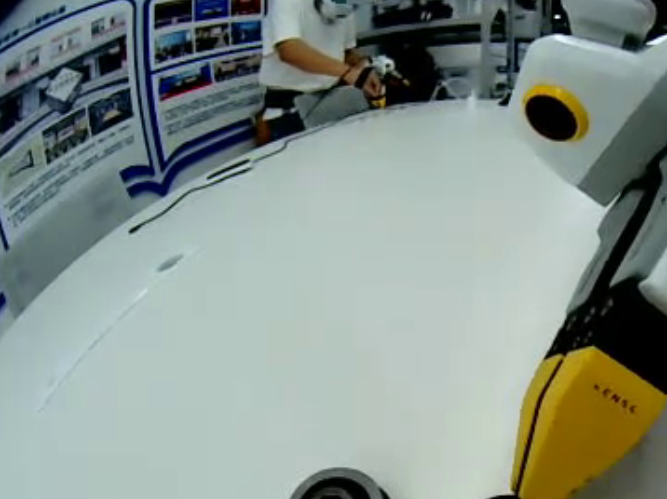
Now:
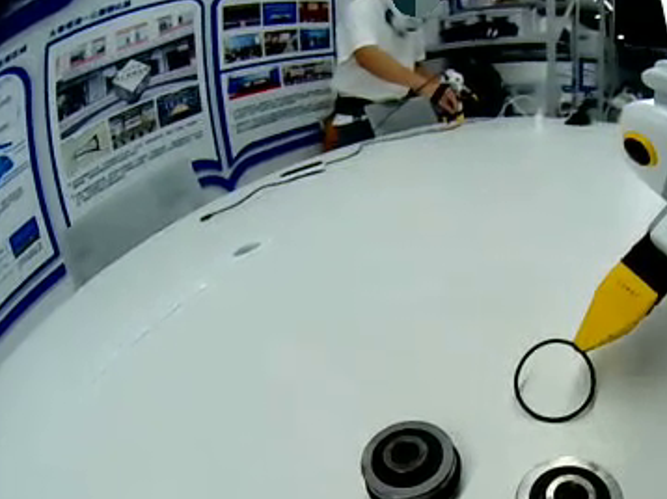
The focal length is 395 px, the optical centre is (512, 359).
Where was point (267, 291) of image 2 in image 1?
[187, 311]
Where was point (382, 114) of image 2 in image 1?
[310, 104]
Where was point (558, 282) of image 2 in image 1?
[492, 279]
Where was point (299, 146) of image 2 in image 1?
[231, 143]
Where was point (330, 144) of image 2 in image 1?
[262, 139]
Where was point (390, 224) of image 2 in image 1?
[313, 224]
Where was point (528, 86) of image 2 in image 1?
[461, 68]
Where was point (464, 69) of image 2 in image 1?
[396, 54]
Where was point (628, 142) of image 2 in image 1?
moved
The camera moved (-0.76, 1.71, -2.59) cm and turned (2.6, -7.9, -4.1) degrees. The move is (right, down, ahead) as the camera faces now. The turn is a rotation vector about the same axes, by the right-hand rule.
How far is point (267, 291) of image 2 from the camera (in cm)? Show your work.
Match in image 1: (187, 311)
Lens distortion: too large to triangulate
Depth by eye ≈ 31.8 cm
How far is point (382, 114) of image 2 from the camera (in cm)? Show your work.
Match in image 1: (310, 104)
Lens distortion: too large to triangulate
Depth by eye ≈ 131.2 cm
